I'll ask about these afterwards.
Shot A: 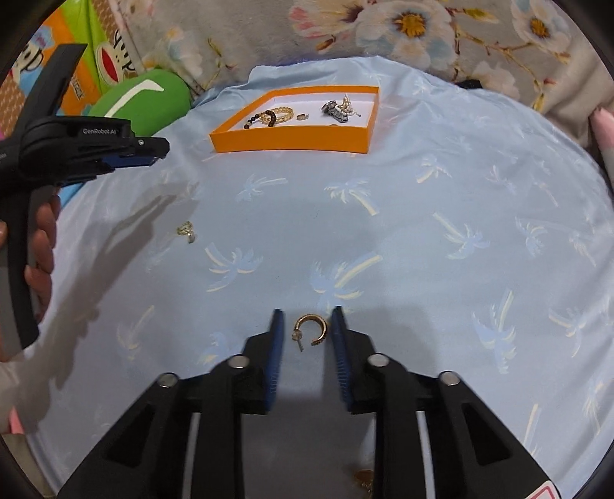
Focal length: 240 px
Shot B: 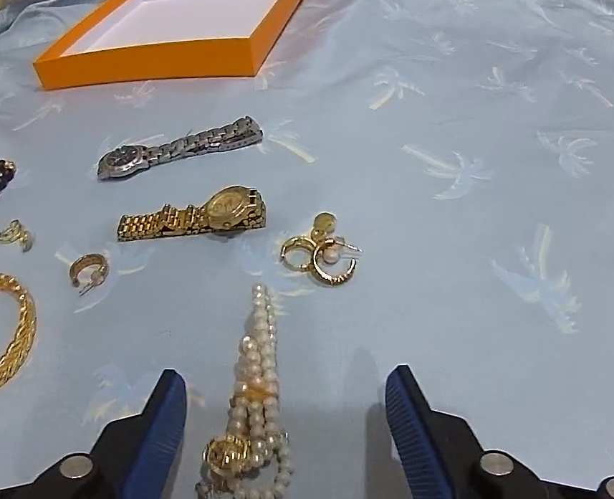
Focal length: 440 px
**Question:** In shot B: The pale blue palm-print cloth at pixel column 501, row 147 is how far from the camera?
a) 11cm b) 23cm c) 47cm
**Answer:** b)

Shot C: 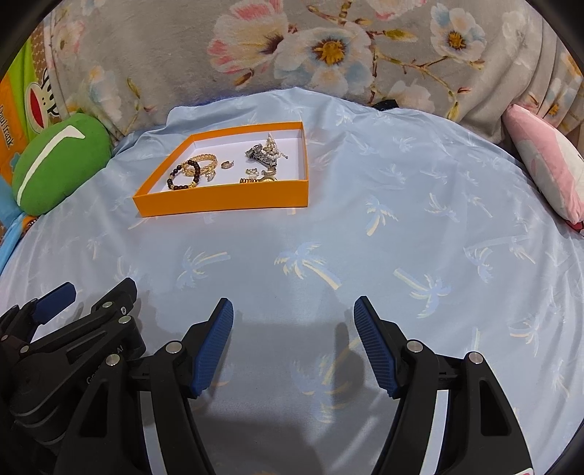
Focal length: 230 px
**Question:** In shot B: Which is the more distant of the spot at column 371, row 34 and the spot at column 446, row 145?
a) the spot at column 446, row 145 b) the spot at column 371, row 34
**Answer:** b)

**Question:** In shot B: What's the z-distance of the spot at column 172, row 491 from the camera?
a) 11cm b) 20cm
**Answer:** a)

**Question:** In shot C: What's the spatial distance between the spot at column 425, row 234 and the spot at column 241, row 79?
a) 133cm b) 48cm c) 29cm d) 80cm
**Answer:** b)

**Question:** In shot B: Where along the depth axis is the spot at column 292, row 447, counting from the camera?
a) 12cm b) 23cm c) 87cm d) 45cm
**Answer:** a)

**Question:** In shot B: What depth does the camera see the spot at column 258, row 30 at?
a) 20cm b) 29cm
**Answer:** b)

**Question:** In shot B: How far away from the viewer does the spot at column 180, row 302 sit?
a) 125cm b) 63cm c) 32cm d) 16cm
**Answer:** d)

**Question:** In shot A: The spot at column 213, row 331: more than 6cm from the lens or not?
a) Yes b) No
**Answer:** a)

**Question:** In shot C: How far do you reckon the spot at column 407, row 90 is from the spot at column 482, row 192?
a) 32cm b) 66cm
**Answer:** a)

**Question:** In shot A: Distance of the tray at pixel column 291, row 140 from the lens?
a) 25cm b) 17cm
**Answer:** a)

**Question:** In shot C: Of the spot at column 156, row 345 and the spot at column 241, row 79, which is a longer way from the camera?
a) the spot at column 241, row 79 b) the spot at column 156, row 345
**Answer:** a)

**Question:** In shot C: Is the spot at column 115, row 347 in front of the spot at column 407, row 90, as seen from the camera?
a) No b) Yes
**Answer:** b)

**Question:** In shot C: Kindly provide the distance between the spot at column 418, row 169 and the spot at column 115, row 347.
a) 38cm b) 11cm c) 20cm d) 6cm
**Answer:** a)

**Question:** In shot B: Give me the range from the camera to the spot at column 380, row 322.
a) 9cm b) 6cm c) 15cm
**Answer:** c)

